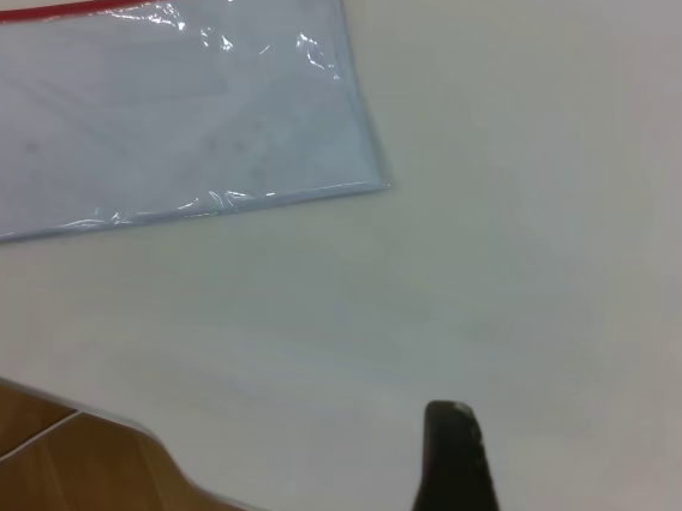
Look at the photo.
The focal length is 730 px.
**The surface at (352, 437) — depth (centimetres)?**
46.6 centimetres

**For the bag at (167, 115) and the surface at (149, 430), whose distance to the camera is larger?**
the bag at (167, 115)

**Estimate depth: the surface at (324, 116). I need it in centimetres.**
58.7 centimetres

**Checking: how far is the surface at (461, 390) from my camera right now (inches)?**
19.1 inches

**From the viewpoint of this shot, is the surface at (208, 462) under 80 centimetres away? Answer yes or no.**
yes

